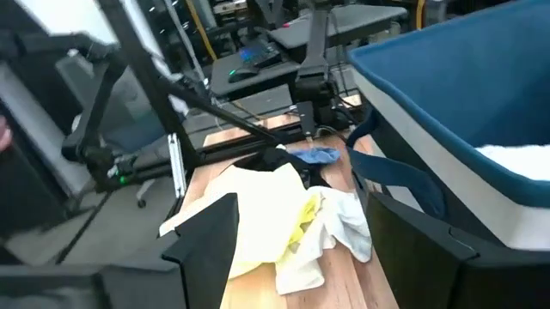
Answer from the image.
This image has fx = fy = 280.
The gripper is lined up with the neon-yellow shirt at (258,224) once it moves 4.6 centimetres to the left and 19.9 centimetres down.
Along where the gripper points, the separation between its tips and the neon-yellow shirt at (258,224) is 27.4 centimetres.
